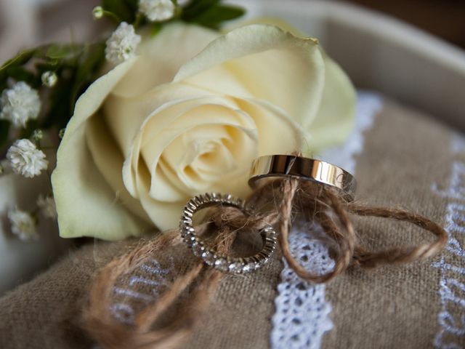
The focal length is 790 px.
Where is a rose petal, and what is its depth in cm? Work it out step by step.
Location: (262, 69)
Opposite edges: (189, 60), (323, 81)
Size in pixels = sqrt((323 - 189)^2 + (81 - 60)^2) = 136 px
Physical size: about 3.0 cm
Depth = focal length * physical size / size in pixels = 790 * 3.0 / 136 = 17.4 cm
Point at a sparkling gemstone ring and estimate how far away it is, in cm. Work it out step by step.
Location: (213, 254)
Opposite edges: (183, 209), (264, 264)
Size in pixels = sqrt((264 - 183)^2 + (264 - 209)^2) = 98 px
Physical size: about 2.0 cm
Depth = focal length * physical size / size in pixels = 790 * 2.0 / 98 = 16.1 cm
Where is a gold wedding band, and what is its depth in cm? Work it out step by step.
Location: (304, 172)
Opposite edges: (252, 163), (356, 181)
Size in pixels = sqrt((356 - 252)^2 + (181 - 163)^2) = 106 px
Physical size: about 2.2 cm
Depth = focal length * physical size / size in pixels = 790 * 2.2 / 106 = 16.4 cm
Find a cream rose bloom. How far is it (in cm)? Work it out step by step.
Location: (192, 123)
Opposite edges: (54, 189), (329, 60)
Size in pixels = sqrt((329 - 54)^2 + (189 - 60)^2) = 304 px
Physical size: about 6.7 cm
Depth = focal length * physical size / size in pixels = 790 * 6.7 / 304 = 17.4 cm
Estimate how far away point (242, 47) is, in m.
0.164
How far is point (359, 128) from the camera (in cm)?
22.6
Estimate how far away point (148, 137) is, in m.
0.168
